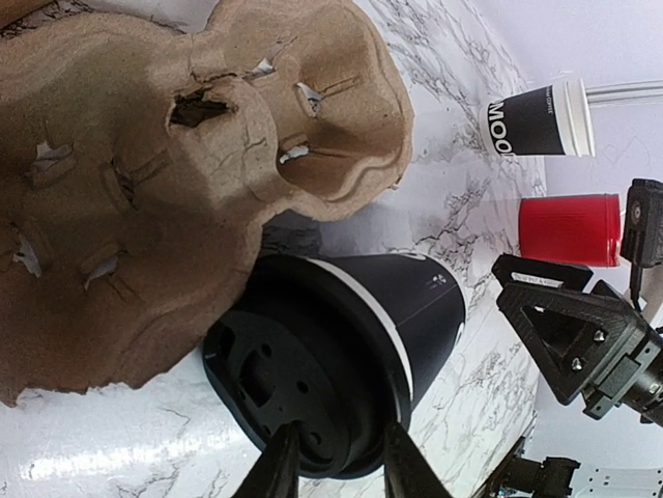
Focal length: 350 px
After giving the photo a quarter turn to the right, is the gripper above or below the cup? above
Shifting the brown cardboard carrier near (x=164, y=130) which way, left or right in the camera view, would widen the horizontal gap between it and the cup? left
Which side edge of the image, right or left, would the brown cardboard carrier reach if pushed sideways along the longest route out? right
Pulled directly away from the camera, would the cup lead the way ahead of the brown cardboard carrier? yes
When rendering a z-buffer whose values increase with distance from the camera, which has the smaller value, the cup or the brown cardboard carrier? the brown cardboard carrier
